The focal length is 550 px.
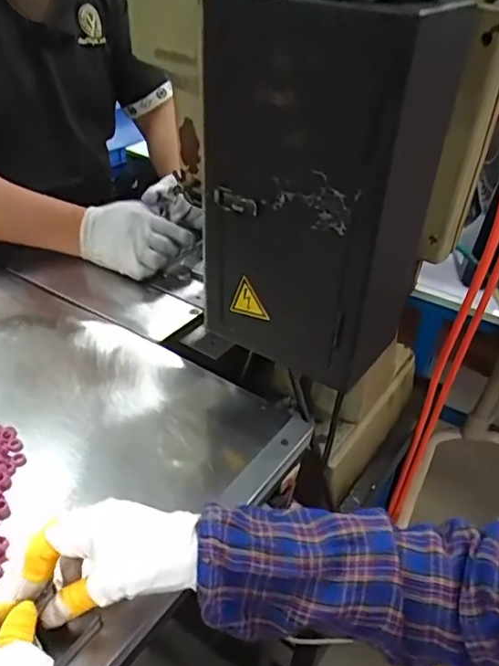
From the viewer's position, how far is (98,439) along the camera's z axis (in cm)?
55.6

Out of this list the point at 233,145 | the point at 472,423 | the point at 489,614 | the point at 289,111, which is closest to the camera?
the point at 489,614

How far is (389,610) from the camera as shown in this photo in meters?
0.35

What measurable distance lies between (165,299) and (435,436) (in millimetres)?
511

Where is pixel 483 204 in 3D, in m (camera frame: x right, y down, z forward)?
(0.376, -0.206, 0.884)

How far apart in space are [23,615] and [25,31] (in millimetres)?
838

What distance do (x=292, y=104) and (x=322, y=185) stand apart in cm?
6.1

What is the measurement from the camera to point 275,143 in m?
0.43

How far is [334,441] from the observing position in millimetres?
681

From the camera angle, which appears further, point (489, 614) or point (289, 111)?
point (289, 111)

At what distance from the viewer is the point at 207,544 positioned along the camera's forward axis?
0.35 meters

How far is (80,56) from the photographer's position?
96.9 cm

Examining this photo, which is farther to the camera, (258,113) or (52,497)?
(52,497)

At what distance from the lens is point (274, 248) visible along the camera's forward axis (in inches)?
19.20

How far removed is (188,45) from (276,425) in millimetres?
392

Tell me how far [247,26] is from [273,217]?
140 mm

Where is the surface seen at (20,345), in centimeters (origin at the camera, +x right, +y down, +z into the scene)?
(-27.1, 1.6, 66.5)

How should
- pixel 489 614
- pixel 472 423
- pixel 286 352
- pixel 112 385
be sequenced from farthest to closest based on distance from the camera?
pixel 472 423 → pixel 112 385 → pixel 286 352 → pixel 489 614

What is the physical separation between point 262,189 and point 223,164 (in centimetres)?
4.1

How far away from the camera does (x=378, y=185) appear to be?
18.82 inches

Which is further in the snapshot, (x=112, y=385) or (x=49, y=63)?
(x=49, y=63)

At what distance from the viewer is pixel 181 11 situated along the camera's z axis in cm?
54.2

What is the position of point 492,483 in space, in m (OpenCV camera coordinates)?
(0.718, 0.446, 1.589)
